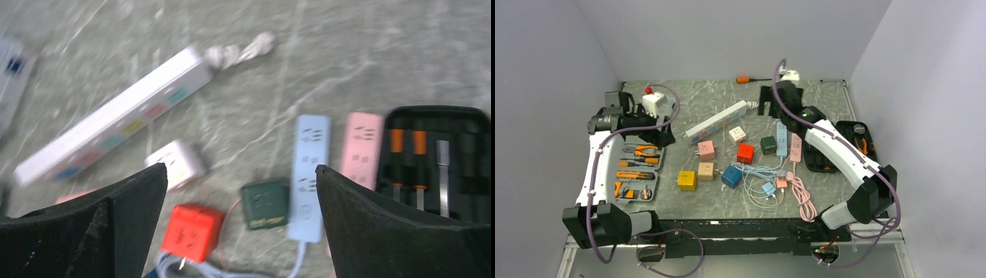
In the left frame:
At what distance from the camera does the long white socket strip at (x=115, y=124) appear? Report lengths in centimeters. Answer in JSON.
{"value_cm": 34.8}
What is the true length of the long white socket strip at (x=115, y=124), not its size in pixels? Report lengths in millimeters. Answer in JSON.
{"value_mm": 299}
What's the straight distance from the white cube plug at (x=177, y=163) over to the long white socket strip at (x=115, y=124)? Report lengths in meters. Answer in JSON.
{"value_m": 0.103}
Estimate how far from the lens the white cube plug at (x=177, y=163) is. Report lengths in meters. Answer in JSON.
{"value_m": 0.340}
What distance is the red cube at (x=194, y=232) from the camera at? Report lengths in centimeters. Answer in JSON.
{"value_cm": 32.3}
